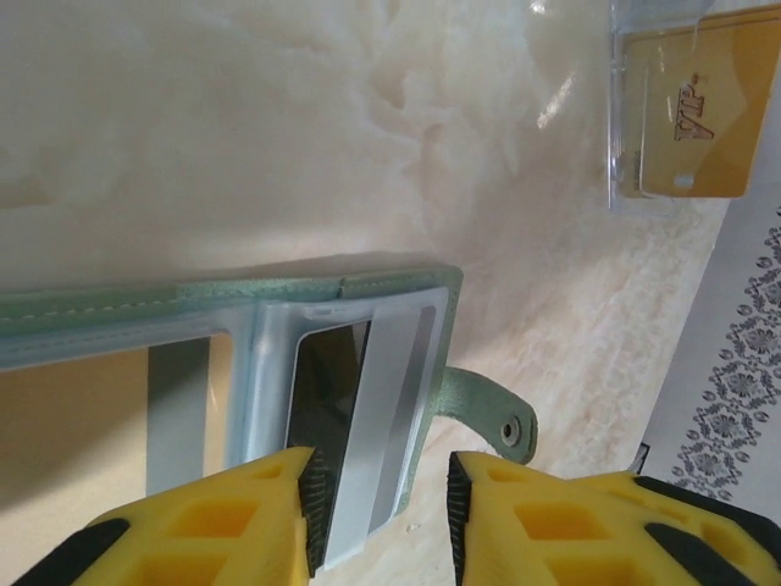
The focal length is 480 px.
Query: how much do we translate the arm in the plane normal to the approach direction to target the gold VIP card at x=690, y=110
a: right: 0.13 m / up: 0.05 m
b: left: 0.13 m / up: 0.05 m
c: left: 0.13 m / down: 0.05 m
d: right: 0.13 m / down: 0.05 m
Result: a
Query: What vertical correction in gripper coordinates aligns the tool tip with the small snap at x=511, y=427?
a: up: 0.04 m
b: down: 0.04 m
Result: b
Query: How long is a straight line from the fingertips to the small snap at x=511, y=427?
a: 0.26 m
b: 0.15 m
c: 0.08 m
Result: c
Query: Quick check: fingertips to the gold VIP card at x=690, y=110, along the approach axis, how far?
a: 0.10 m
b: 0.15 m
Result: b
